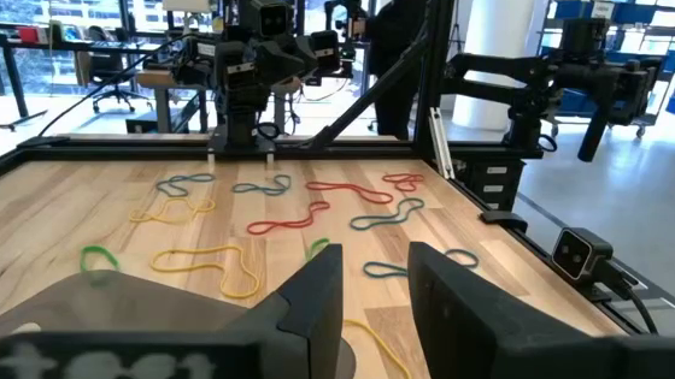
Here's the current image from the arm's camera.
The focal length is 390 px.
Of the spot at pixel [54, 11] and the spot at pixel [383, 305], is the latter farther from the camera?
No
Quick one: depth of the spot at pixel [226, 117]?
72.4 centimetres
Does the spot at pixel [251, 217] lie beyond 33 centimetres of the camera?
Yes
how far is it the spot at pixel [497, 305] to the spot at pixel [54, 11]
497.4 centimetres
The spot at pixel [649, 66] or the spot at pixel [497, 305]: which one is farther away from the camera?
The spot at pixel [649, 66]
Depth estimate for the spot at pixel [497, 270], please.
43.4 centimetres
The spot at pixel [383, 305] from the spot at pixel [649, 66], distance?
73.0 centimetres
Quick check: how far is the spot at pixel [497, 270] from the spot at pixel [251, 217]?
31.4 centimetres
